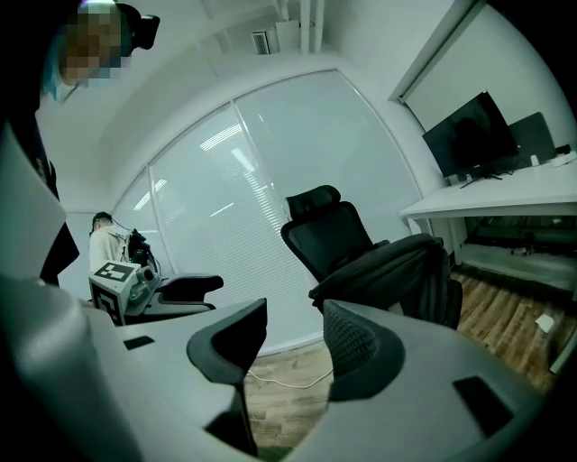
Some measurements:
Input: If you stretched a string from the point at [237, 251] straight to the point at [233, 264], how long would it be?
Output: 12.6 centimetres
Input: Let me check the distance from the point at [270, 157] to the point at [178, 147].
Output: 110.5 centimetres
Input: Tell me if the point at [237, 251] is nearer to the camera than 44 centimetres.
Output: No
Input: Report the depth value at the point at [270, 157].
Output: 103.6 centimetres
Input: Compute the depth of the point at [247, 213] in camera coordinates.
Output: 105.9 centimetres
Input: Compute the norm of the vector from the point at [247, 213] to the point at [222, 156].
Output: 59.7 centimetres
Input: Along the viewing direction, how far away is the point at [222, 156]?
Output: 106.0 centimetres
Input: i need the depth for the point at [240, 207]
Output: 106.2 centimetres
